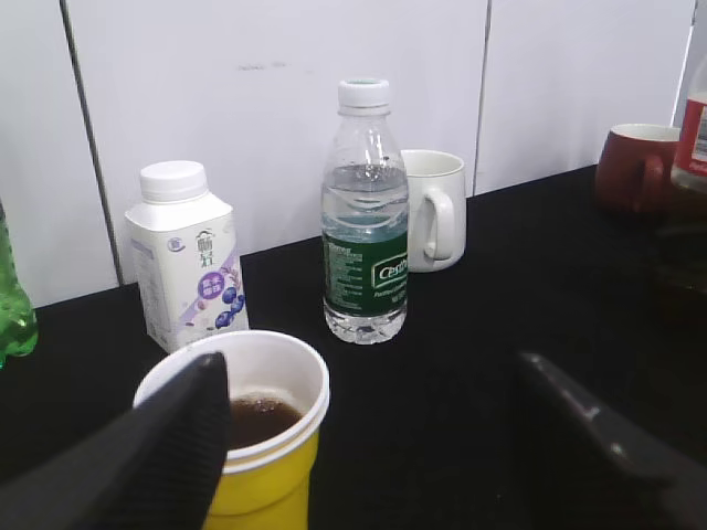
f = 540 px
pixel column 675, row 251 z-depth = 0.377 m.
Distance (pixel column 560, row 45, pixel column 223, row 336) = 0.583 m.
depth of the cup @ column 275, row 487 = 0.191 m.
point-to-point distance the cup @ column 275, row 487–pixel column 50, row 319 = 0.292 m.
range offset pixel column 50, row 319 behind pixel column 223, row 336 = 0.166 m.
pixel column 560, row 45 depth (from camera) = 0.651 m.
